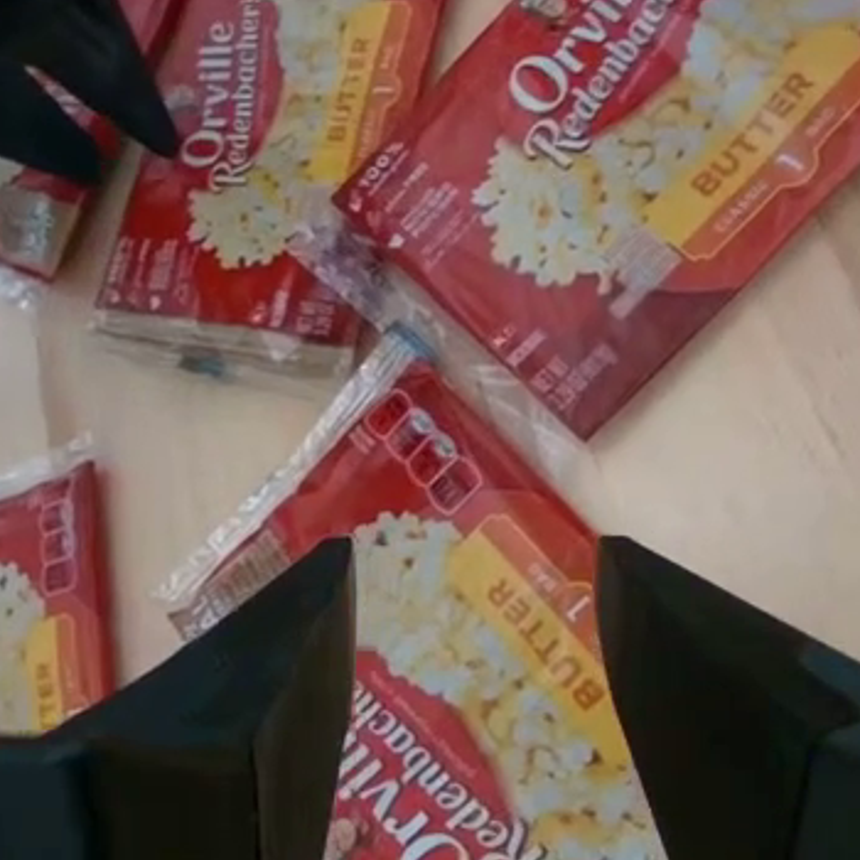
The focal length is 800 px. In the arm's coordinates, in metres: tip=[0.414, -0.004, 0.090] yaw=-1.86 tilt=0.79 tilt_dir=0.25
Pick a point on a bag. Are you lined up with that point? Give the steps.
Bag: at (465, 595)
Where the gripper would land, going straight down: (631, 610)
Offset right in the picture ≈ -0.037 m
Offset up in the picture ≈ 0.004 m
Picture right, in the arm's axes = (cos(yaw), sin(yaw)) = (cos(-1.86), sin(-1.86)) = (-0.285, -0.958)
Picture up, in the arm's axes = (-sin(yaw), cos(yaw)) = (0.958, -0.285)
Move = offset right × picture right + offset up × picture up = -0.037 × (-0.285, -0.958) + 0.004 × (0.958, -0.285) = (0.014, 0.034) m
New position = tip + move = (0.414, -0.004) + (0.014, 0.034) = (0.428, 0.030) m
Length of the move = √(0.014² + 0.034²) = 0.037 m
Lined up (within 0.02 m)? 0.037 ≥ 0.02, so no
